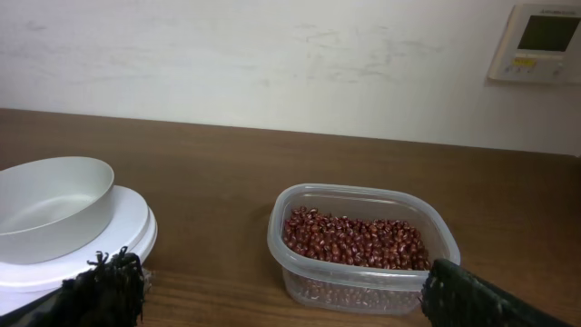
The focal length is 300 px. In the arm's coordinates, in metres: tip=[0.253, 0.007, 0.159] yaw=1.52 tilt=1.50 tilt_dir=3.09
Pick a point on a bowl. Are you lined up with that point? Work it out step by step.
Bowl: at (55, 190)
Spot straight below the gripper: below the image
Error right in the image ~ -0.247 m
Error up in the image ~ 0.193 m
Image right, in the arm's axes = (cos(yaw), sin(yaw)) = (cos(1.52), sin(1.52)) = (0.051, 0.999)
Image up, in the arm's axes = (-sin(yaw), cos(yaw)) = (-0.999, 0.051)
Move = error right * image right + error up * image up = -0.247 * (0.051, 0.999) + 0.193 * (-0.999, 0.051) = (-0.205, -0.237) m
Goal = tip + move = (0.253, 0.007) + (-0.205, -0.237) = (0.048, -0.230) m
Length of the move = sqrt((-0.205)**2 + (-0.237)**2) = 0.313 m
Lined up (within 0.02 m)? 0.313 >= 0.02, so no
